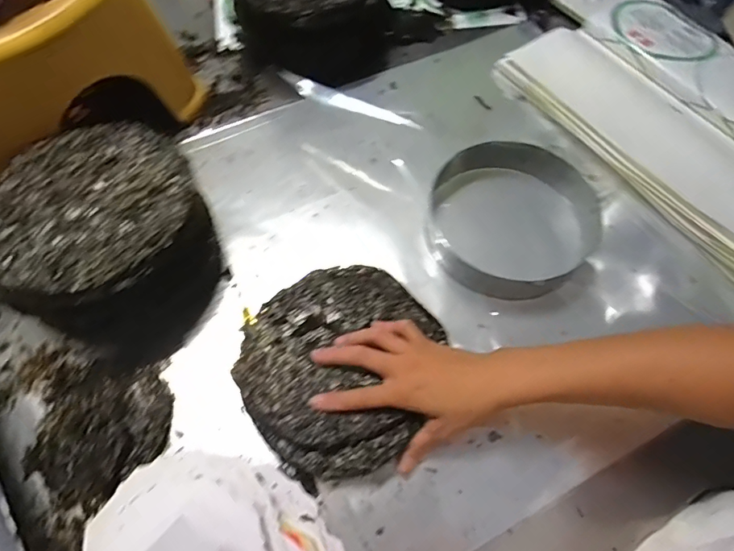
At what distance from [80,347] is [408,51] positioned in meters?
0.639

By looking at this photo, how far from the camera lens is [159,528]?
0.378 metres

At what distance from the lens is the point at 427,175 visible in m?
0.624

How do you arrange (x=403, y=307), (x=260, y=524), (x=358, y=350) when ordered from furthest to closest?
1. (x=403, y=307)
2. (x=358, y=350)
3. (x=260, y=524)

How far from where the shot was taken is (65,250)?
0.421m

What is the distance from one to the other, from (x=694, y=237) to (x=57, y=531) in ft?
2.432

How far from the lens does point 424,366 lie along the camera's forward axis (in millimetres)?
427

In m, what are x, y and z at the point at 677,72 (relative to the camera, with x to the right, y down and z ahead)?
(0.473, -0.311, 0.702)

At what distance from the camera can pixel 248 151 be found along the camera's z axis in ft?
1.979

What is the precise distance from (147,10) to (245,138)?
17.7cm

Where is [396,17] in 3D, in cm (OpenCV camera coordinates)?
(4.8, -41.4, 73.0)

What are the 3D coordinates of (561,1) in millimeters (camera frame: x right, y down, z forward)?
(333, -471, 784)

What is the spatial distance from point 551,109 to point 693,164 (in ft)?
0.727

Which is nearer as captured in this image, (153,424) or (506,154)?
(153,424)

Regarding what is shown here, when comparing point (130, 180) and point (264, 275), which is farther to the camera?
point (264, 275)

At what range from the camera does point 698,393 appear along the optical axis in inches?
13.94

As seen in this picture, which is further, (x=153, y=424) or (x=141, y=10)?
(x=141, y=10)

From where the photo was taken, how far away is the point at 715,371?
344 millimetres

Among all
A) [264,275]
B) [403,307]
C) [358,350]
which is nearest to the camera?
[358,350]

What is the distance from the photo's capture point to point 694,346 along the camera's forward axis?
1.166 ft

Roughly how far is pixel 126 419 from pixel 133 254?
0.162 meters

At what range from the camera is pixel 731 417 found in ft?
1.164

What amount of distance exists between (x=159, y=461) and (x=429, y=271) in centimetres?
33.7
